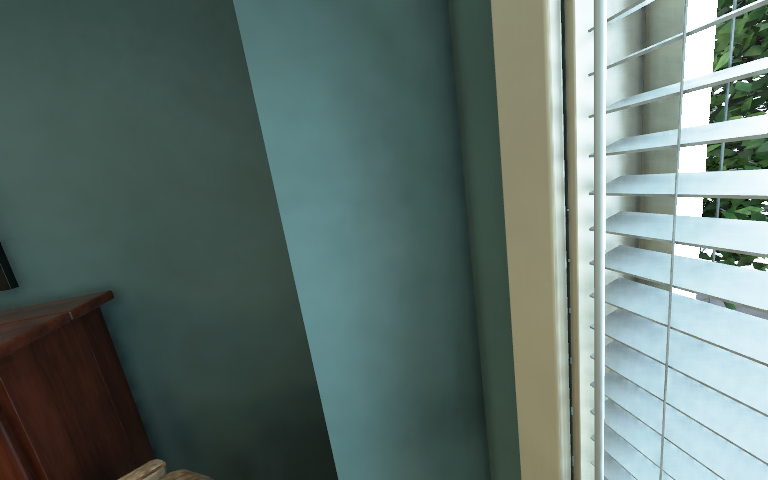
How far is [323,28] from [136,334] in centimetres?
133.2

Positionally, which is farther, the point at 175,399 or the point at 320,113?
the point at 175,399

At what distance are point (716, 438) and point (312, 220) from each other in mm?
522

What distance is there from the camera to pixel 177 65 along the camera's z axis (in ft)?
3.442

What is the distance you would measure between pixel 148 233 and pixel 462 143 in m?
1.196

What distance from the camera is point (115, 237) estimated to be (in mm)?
1093

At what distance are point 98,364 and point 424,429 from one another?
3.863 feet

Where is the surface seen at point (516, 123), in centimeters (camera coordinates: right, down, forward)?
(15.9, -14.0, 35.5)

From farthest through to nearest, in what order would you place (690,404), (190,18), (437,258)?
1. (190,18)
2. (437,258)
3. (690,404)

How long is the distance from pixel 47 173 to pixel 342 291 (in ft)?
4.045

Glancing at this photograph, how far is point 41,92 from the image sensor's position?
977mm

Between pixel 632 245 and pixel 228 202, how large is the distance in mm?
1225

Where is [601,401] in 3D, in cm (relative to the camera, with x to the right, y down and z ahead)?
(21.6, 16.0, 29.3)

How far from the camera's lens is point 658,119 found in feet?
0.995

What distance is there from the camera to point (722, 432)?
23.9 centimetres

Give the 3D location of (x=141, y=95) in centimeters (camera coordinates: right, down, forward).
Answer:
(-85.4, -50.9, 104.0)

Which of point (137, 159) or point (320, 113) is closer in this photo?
point (320, 113)

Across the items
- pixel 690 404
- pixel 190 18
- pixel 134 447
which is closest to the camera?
pixel 690 404

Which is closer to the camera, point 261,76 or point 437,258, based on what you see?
point 261,76

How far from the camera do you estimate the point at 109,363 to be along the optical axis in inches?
43.09

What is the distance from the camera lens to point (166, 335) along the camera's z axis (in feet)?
3.902

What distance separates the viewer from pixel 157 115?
1.060 metres

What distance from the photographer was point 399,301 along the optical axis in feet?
1.819
